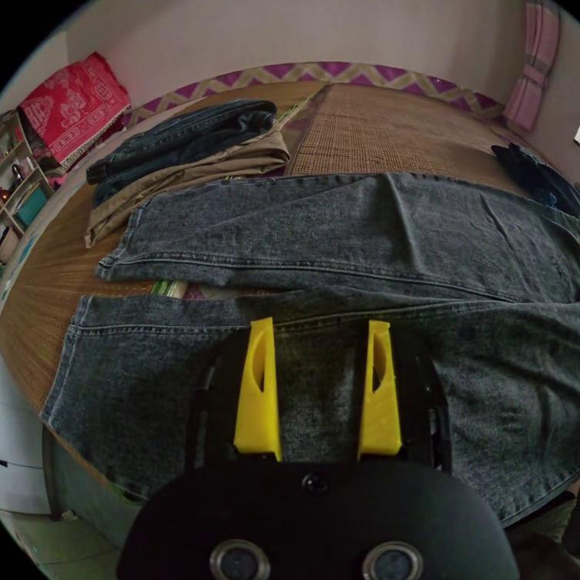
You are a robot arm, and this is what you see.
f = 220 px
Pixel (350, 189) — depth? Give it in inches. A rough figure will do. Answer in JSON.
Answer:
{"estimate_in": 13}
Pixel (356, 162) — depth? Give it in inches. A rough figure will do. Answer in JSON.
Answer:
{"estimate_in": 16}
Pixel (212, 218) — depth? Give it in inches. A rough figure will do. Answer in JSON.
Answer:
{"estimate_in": 13}
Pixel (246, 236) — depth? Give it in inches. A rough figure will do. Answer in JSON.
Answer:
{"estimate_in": 12}
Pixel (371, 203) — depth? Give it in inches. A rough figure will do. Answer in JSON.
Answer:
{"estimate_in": 12}
